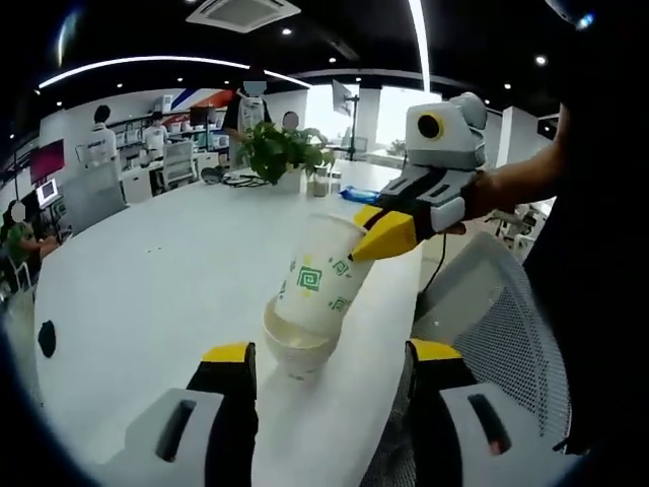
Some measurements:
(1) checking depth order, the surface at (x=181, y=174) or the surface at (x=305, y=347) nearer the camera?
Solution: the surface at (x=305, y=347)
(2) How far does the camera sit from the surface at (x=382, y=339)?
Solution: approximately 293 millimetres
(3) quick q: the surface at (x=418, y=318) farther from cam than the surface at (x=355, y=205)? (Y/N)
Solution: N
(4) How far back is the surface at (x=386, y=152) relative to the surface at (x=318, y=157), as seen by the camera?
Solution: approximately 3181 millimetres
